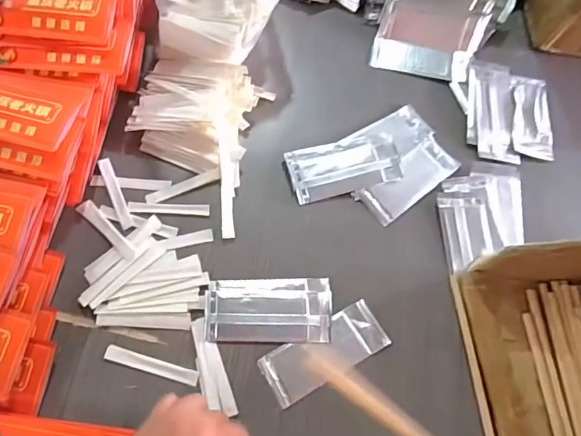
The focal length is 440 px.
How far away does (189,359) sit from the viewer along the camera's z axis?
424 millimetres

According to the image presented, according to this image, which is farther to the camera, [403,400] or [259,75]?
[259,75]

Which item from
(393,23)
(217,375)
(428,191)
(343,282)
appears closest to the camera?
(217,375)

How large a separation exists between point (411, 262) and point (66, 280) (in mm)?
364

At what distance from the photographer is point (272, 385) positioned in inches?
16.85

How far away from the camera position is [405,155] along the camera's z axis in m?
0.53

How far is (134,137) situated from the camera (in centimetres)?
49.7

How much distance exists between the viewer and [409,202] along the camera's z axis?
518mm

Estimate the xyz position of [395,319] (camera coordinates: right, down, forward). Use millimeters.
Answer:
(102, 101, 474)

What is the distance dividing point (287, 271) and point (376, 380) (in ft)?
0.43

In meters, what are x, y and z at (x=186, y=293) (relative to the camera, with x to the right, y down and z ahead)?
(-0.108, 0.076, 0.444)

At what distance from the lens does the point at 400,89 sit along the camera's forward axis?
22.65 inches

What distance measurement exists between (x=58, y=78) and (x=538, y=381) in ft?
1.89

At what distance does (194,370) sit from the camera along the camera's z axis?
0.42 metres

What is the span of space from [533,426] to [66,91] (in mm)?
561

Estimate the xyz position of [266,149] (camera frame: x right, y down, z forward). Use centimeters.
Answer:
(-3.0, -8.2, 51.9)

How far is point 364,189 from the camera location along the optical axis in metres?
0.51

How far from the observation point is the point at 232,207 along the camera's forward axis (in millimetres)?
484

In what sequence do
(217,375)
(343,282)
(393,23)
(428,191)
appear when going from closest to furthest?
(217,375) → (343,282) → (428,191) → (393,23)

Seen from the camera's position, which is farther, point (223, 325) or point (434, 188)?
point (434, 188)

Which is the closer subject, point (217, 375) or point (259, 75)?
point (217, 375)

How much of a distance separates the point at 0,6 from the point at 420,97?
1.675ft

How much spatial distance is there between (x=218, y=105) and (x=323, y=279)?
226mm
